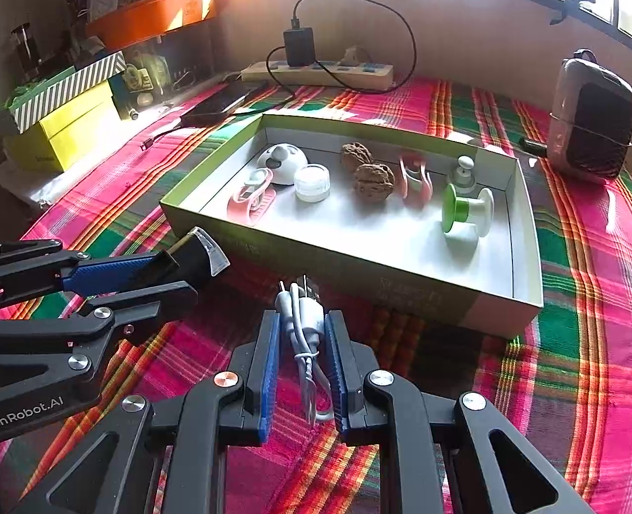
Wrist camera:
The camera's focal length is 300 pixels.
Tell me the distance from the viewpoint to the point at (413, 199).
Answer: 22.4 centimeters
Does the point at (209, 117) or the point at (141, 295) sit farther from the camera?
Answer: the point at (209, 117)
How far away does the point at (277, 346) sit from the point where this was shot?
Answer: 10.3 centimeters
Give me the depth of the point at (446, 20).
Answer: 35.7 centimeters
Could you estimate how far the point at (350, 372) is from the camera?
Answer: 8.3 centimeters
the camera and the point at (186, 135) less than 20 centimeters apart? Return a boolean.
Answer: false
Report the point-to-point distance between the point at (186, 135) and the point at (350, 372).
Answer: 35.6 centimeters
